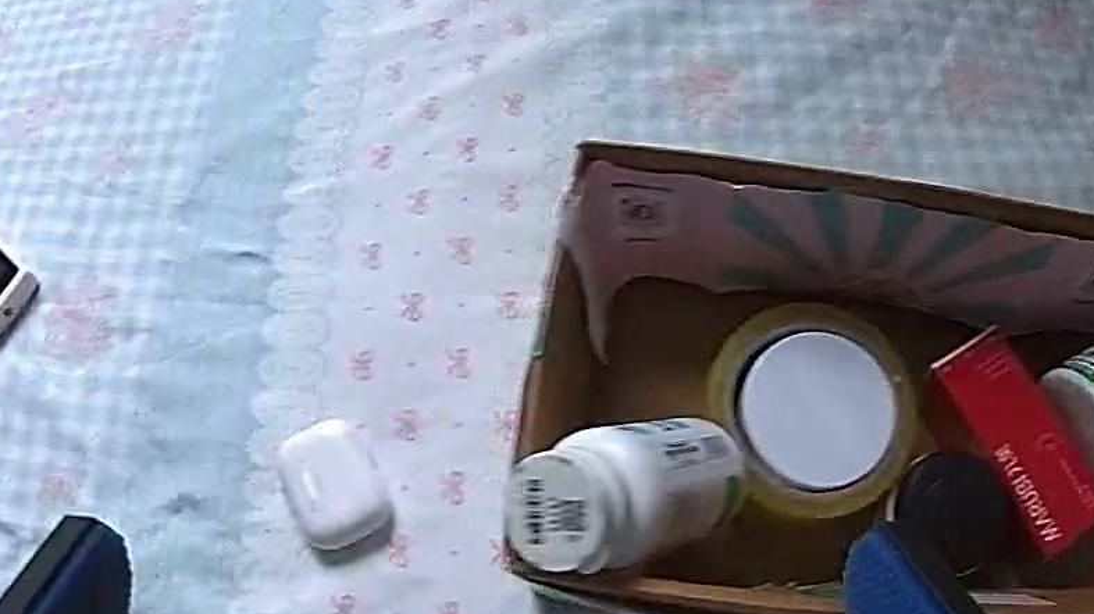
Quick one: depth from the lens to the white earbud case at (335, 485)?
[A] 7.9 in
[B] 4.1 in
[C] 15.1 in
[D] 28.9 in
[C]
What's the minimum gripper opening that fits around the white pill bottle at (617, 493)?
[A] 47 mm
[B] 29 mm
[A]
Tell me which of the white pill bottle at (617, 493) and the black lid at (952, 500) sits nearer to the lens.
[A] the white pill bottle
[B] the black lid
[A]
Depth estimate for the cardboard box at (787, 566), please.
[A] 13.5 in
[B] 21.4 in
[A]
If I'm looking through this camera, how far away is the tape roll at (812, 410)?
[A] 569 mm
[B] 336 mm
[B]
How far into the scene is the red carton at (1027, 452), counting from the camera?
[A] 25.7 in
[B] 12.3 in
[B]
